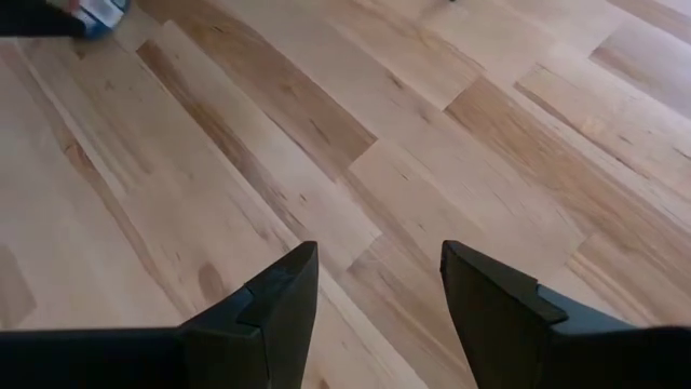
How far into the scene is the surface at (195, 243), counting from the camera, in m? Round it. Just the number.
0.25
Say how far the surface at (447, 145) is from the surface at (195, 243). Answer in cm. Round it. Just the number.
19
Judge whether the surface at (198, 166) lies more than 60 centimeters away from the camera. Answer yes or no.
No
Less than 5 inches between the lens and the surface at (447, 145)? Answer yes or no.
No
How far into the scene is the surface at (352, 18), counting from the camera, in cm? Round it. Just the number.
28
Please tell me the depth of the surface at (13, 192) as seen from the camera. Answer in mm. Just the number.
300
